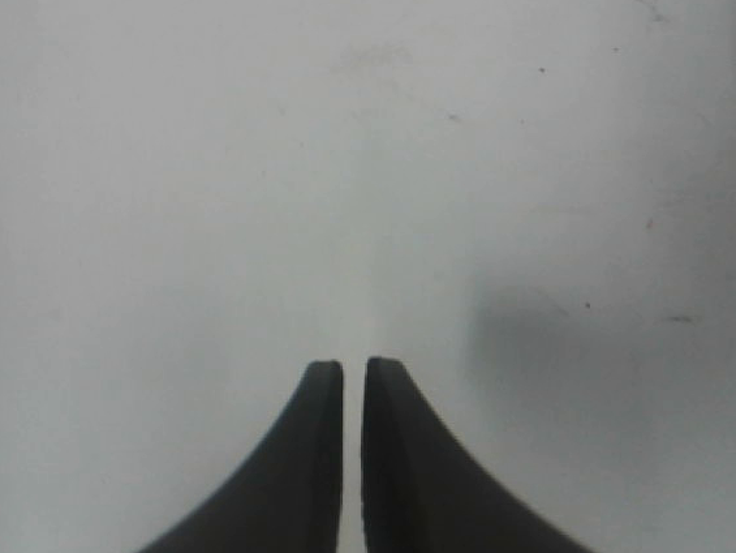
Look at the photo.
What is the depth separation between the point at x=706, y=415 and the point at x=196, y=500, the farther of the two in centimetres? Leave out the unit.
4.6

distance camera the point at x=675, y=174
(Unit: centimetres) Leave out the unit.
17.3

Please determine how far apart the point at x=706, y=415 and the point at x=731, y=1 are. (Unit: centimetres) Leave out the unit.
10.6

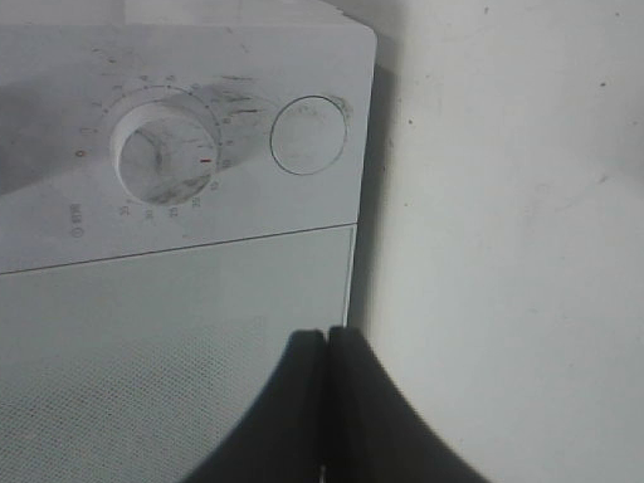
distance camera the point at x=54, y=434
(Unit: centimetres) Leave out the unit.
28.5

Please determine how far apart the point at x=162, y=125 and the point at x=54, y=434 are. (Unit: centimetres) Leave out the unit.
15.4

